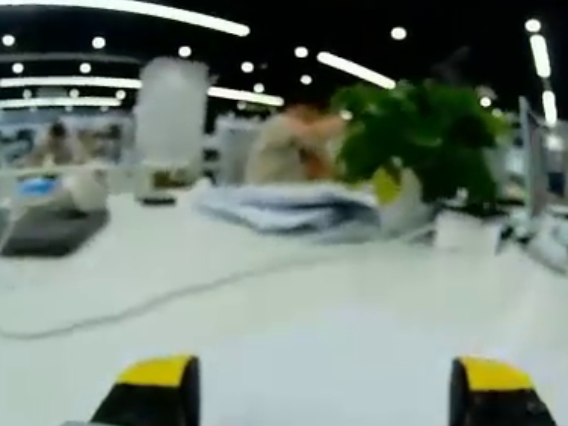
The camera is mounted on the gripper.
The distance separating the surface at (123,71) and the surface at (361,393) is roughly 580 centimetres.
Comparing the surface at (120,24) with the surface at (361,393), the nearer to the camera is the surface at (361,393).
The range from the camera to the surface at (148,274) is 31 centimetres.
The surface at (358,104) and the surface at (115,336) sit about 43 centimetres from each other.
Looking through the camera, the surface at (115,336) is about 19 centimetres away.
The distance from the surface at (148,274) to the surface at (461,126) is 47 centimetres.
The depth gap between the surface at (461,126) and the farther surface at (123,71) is 416 centimetres.
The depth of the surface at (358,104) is 46 centimetres.
